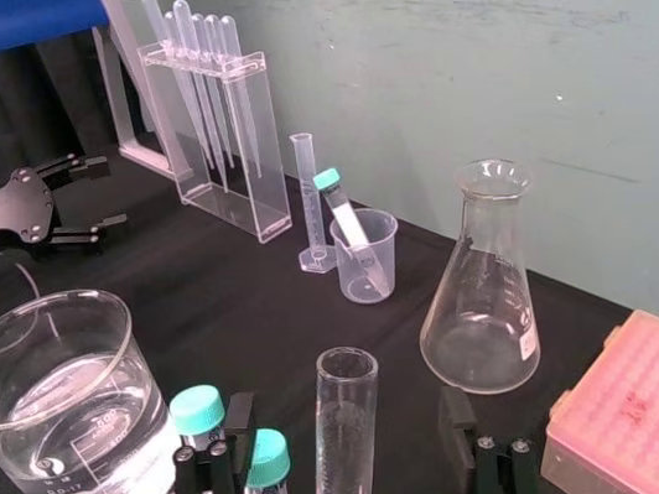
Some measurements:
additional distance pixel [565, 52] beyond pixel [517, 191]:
30.4 centimeters
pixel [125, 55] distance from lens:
58.7 centimeters
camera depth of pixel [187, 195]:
61.0 centimeters
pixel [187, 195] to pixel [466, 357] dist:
41.3 centimeters
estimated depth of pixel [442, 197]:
82.6 centimeters
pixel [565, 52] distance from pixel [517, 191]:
40.4 centimeters
